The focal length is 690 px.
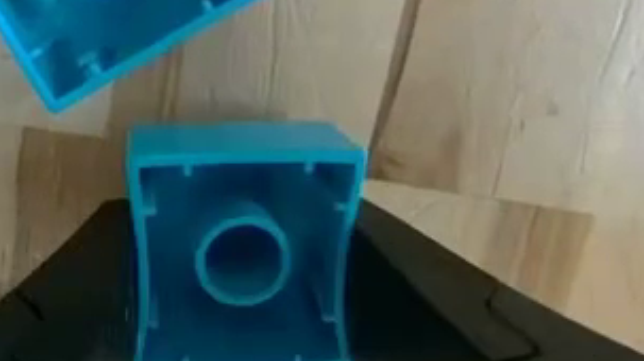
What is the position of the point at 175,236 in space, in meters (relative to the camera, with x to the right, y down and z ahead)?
(-0.021, 0.008, 0.097)

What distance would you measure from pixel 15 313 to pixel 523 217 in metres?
0.093

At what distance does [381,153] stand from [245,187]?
3.1 centimetres

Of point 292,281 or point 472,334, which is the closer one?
point 472,334

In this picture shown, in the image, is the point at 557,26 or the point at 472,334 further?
the point at 557,26

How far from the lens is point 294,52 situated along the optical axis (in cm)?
11.2

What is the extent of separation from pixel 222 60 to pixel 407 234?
0.131 feet

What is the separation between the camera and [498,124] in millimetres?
125

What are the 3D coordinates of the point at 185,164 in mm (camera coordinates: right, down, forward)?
(-18, -2, 88)

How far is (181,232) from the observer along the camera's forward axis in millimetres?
97

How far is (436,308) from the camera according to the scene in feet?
0.245

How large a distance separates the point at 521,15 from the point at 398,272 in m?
0.059

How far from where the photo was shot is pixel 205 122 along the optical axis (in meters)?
0.112

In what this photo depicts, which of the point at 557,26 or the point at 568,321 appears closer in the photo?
the point at 568,321

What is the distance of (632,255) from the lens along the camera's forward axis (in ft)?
0.460

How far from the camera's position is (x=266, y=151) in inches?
3.56

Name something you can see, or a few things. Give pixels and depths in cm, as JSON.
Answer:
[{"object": "small blue block", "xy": [245, 253], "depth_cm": 10.1}]

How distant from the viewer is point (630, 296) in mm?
143
